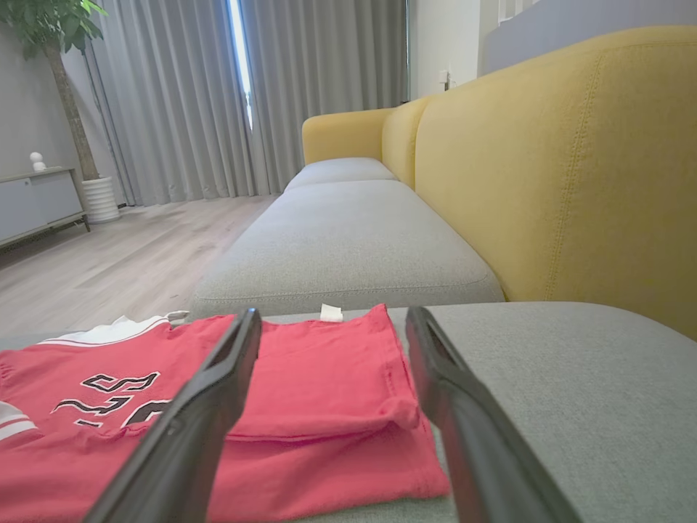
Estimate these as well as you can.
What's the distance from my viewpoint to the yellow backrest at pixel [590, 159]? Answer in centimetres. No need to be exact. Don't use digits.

Forty-nine centimetres.

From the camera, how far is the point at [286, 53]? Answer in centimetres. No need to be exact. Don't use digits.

Three hundred twenty-nine centimetres.

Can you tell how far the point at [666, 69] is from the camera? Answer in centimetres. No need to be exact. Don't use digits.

Forty-five centimetres.

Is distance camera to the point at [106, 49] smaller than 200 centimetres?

No.

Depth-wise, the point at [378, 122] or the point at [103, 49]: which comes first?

The point at [378, 122].

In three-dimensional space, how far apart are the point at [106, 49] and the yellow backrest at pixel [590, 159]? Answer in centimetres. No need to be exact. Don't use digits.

Four hundred fourteen centimetres.

